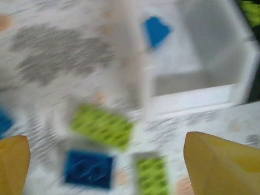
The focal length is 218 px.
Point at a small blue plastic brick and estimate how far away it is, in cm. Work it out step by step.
Position in the image: (88, 168)
Opposite edges: (65, 165), (112, 172)
Size in pixels = √((112 − 65)² + (172 − 165)²) = 48 px
True size ≈ 4.6 cm
Depth = focal length × true size ÷ size in pixels = 218 × 4.6 ÷ 48 = 20.9 cm
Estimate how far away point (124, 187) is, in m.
0.221
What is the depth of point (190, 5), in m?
0.297
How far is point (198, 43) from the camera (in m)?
0.290
